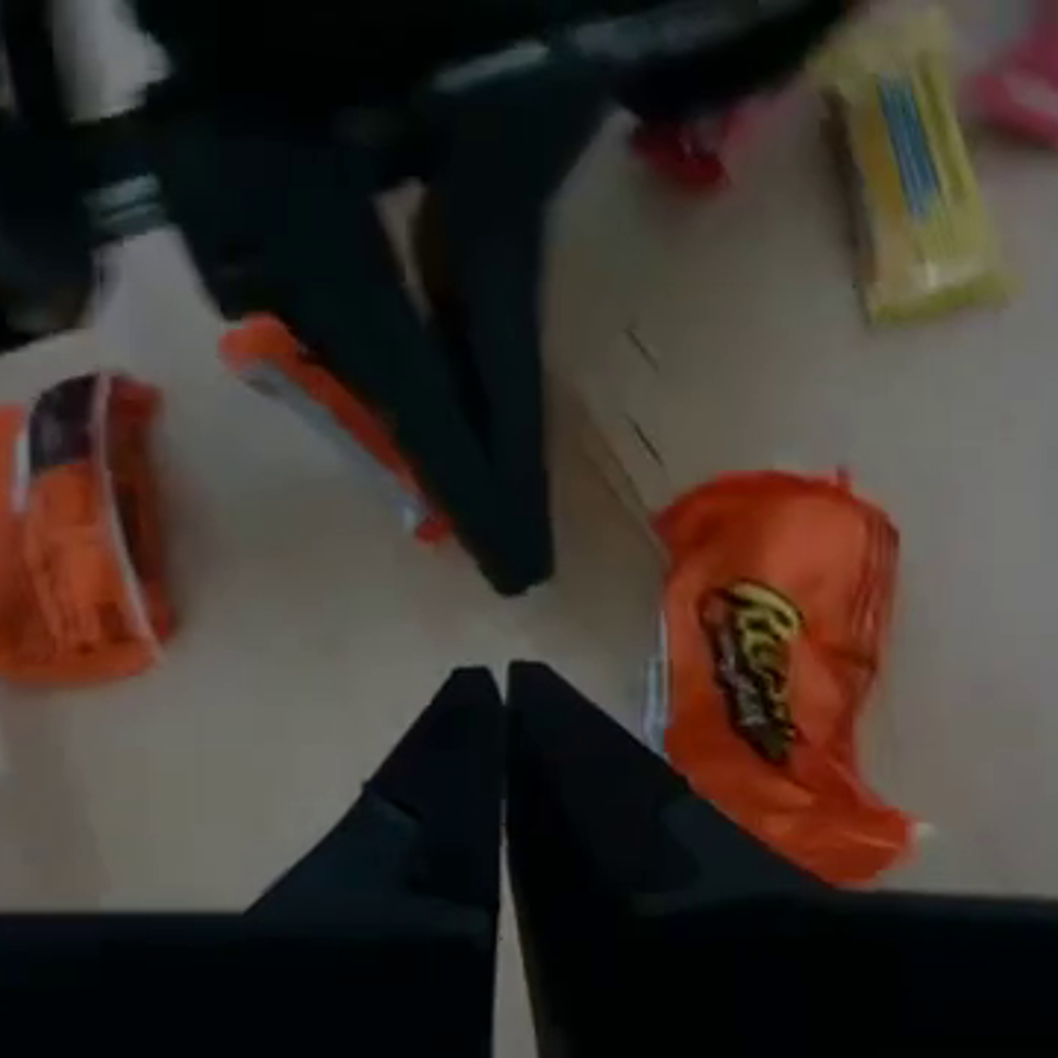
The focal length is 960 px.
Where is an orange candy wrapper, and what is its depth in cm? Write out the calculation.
Location: (783, 545)
Edge pixels: (664, 688), (875, 673)
Size in the image = sqrt((875 - 664)^2 + (688 - 673)^2) = 212 px
True size ≈ 3.2 cm
Depth = focal length * true size / size in the image = 960 * 3.2 / 212 = 14.5 cm
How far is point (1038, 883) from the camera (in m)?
0.14
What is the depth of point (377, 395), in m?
0.15
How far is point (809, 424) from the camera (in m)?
0.17
